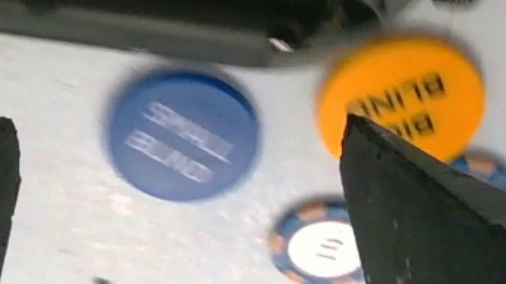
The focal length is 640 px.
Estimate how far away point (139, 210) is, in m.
0.22
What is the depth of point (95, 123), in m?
0.20
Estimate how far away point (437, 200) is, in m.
0.09
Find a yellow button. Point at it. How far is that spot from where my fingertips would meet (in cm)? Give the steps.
Where the fingertips would meet: pixel (179, 129), depth ≈ 14.9 cm
Yellow button: pixel (409, 83), depth ≈ 18.4 cm
Forward = object depth − fingertip depth = 18.4 − 14.9 = 3.5 cm
Right of the fingertips ≈ 6.6 cm
Down from the fingertips ≈ -0.9 cm
Distance = √(forward² + right² + down²) = √(3.5² + 6.6² + (-0.9)²) = 7.5 cm
